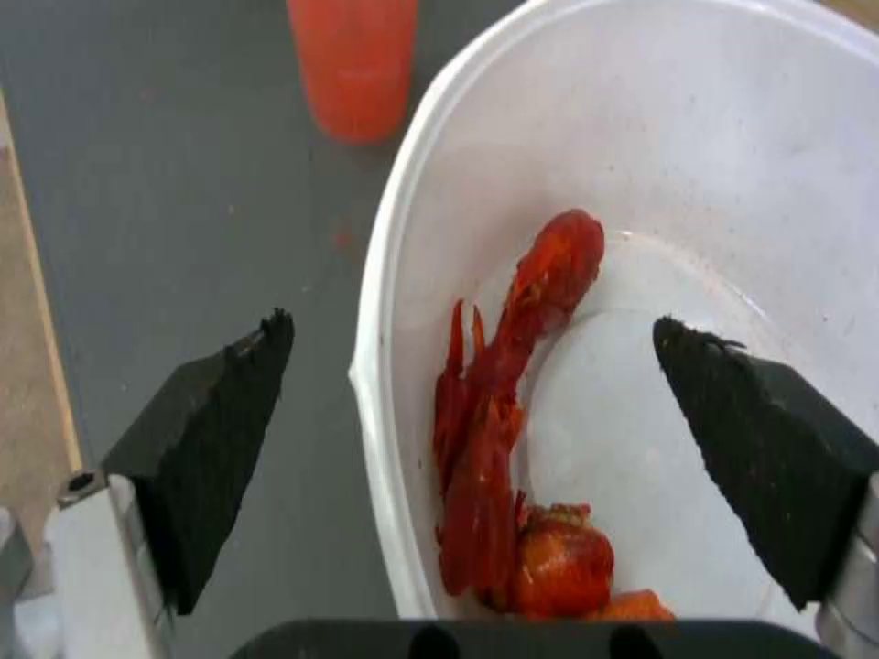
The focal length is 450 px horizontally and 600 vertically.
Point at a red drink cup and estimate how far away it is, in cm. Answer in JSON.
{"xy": [355, 44], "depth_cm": 19.7}
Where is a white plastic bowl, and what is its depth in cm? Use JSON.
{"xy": [706, 124], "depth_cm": 18.8}
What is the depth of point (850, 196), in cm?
17.7
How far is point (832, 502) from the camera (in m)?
0.075
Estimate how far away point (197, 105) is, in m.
0.239
